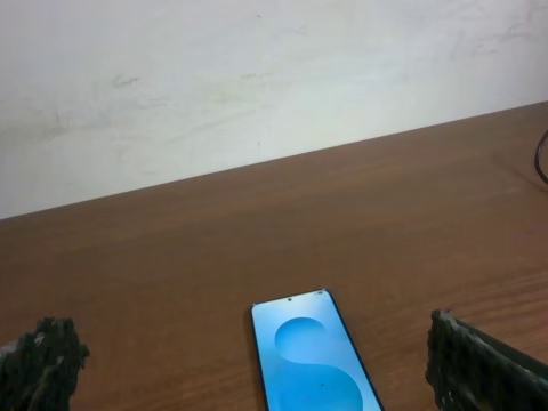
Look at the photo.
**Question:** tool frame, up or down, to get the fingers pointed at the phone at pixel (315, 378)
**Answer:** Down

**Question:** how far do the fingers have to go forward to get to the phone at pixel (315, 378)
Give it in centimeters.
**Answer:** 11.4cm

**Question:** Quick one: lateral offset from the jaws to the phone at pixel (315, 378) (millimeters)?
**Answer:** Right by 43mm

